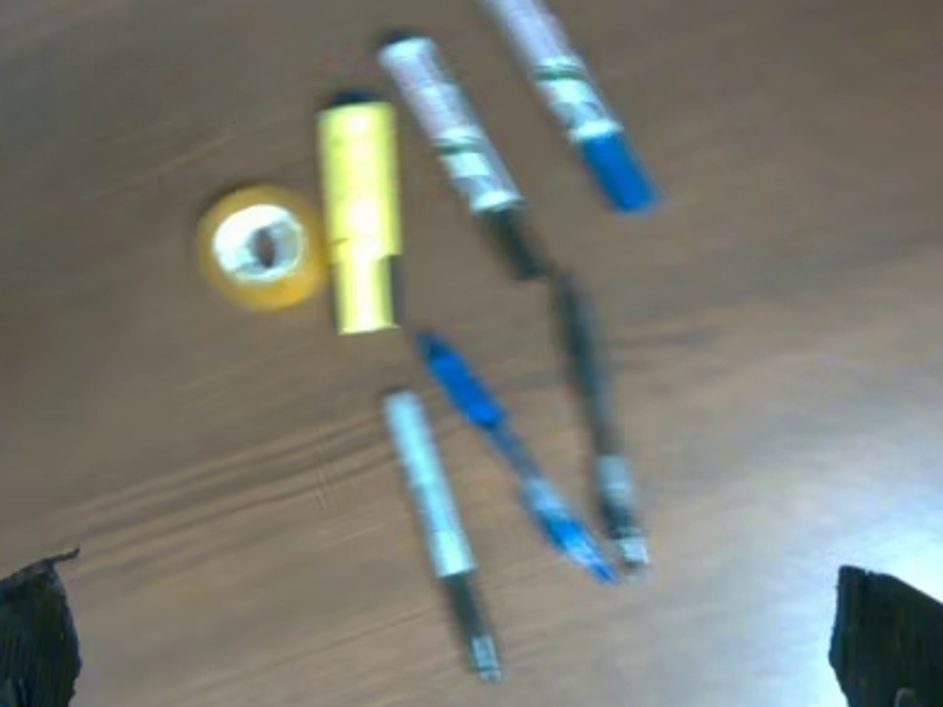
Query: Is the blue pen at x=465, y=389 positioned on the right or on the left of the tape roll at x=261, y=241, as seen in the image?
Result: right
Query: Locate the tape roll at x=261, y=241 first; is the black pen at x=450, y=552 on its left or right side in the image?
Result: right
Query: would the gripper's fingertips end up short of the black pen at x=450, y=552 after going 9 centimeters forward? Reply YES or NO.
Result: YES
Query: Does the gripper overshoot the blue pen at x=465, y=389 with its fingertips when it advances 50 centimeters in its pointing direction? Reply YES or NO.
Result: YES
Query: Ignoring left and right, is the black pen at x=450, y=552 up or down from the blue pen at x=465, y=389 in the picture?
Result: down
